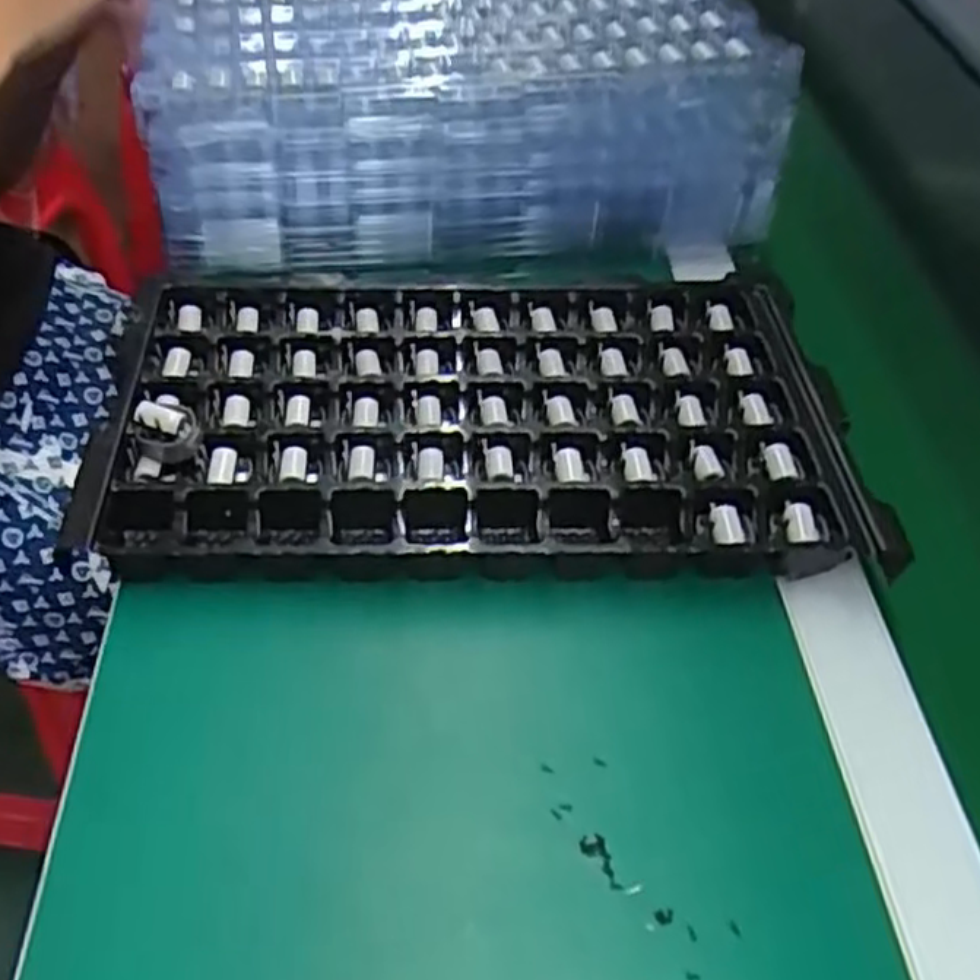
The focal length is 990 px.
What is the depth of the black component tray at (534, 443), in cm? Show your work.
Endpoints: (62, 524), (898, 519)
Physical size ≈ 41.9 cm
Apparent size = √((898 - 62)² + (524 - 519)²) = 836 px
Distance from the camera = focal length · physical size / apparent size = 990 · 41.9 / 836 = 49.6 cm
